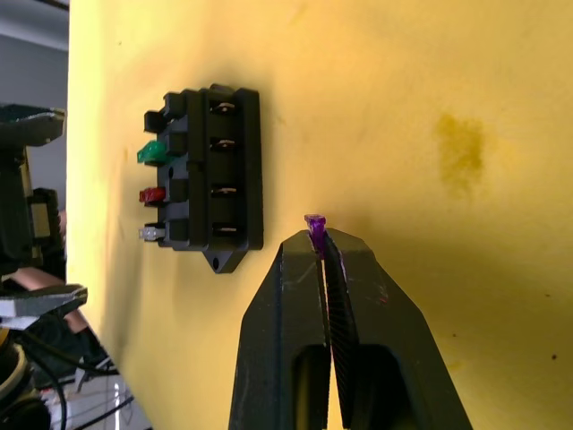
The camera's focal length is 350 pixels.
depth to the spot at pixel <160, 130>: 151 mm.
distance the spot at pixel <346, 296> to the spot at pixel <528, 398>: 41 mm.
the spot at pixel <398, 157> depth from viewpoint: 93 mm.
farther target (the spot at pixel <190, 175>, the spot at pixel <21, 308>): The spot at pixel <21, 308>.
